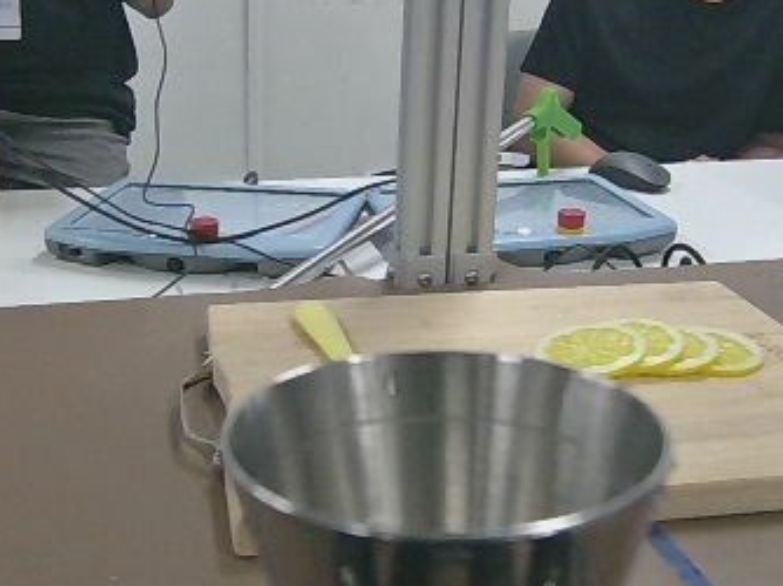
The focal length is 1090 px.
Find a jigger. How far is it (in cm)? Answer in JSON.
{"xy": [448, 502], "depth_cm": 14.3}
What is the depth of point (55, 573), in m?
0.420
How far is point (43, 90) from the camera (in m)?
1.557
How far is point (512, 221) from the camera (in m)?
1.129
